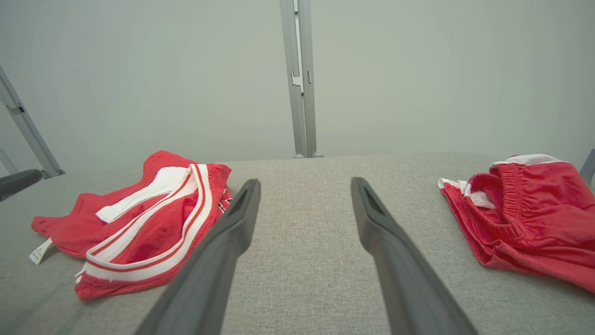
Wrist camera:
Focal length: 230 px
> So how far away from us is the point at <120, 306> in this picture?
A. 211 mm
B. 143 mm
A. 211 mm
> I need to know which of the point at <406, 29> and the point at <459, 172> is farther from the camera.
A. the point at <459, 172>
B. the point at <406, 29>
B. the point at <406, 29>
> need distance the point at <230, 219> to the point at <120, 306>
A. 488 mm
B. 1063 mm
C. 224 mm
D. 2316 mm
C. 224 mm
